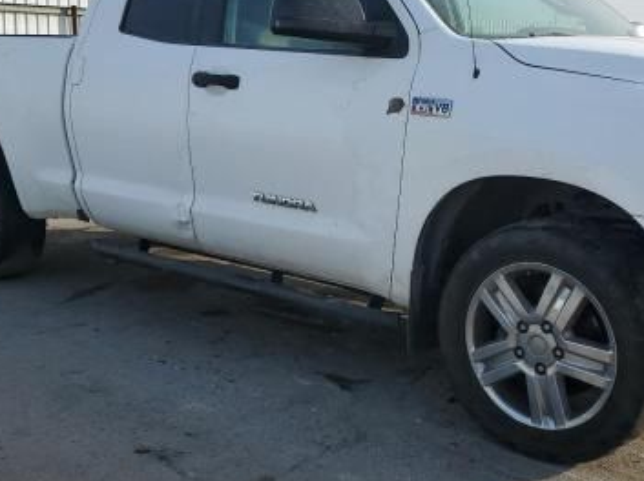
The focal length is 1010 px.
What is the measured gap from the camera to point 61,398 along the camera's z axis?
4431 mm

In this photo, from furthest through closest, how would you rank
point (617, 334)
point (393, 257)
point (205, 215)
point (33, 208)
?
point (33, 208) → point (205, 215) → point (393, 257) → point (617, 334)

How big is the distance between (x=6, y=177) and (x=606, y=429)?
13.4ft

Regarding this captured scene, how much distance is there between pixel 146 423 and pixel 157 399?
275 millimetres

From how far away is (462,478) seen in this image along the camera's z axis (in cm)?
357

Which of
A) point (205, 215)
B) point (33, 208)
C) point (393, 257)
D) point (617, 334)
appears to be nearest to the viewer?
point (617, 334)

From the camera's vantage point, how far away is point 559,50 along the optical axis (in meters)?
3.58

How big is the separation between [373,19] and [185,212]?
1.38 m

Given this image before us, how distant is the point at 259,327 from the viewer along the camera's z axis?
5.49 m

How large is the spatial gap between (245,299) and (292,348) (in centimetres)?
100

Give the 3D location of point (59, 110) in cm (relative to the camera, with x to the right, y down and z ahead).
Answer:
(-141, -70, 560)

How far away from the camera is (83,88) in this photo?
5425mm

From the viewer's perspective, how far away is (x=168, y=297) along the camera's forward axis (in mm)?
6135

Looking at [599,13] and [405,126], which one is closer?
[405,126]

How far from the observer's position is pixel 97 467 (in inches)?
146

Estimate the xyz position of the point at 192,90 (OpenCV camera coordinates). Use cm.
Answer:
(-60, -70, 477)

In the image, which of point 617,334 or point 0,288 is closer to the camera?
point 617,334

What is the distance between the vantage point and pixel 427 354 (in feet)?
16.3

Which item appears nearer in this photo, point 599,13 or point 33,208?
point 599,13

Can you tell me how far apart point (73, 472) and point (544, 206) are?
206 centimetres

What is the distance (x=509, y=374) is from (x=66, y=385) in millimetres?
2025

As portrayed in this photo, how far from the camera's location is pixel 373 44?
400 centimetres

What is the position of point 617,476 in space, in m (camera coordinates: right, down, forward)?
(1.05, 0.84, 3.54)
